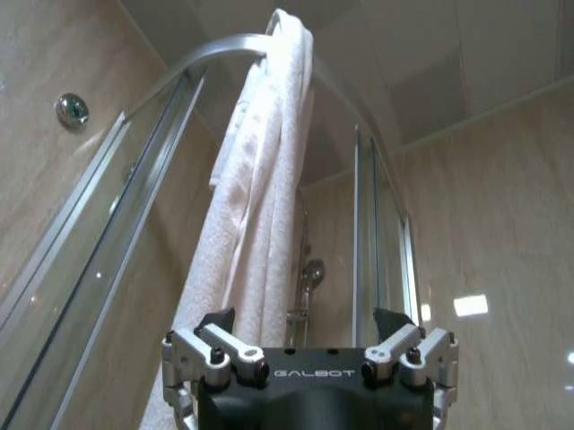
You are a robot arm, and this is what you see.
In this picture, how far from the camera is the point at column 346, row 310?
124.0 centimeters.
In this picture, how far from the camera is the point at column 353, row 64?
125.2 centimeters.
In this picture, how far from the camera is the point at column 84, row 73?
105.1 centimeters.
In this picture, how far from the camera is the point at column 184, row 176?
135.4 centimeters.
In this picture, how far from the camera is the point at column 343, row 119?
140.8 centimeters.
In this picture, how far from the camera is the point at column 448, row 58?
119.1 centimeters.
